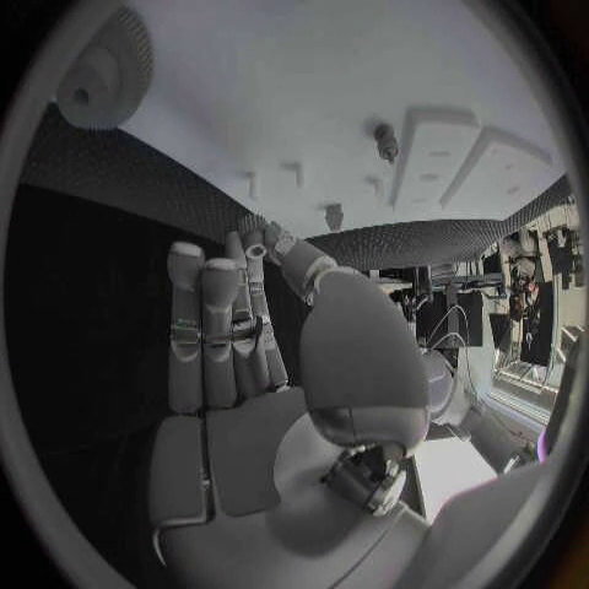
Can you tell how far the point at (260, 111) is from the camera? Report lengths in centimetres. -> Its depth is about 7.4 cm.
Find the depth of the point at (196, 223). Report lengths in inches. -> 8.2 in.
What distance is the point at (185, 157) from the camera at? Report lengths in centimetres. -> About 9.5 cm from the camera.
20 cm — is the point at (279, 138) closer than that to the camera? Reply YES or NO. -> YES
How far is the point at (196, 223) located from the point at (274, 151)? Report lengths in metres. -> About 0.159 m apart.
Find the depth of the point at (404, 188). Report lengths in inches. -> Roughly 4.9 in from the viewpoint.
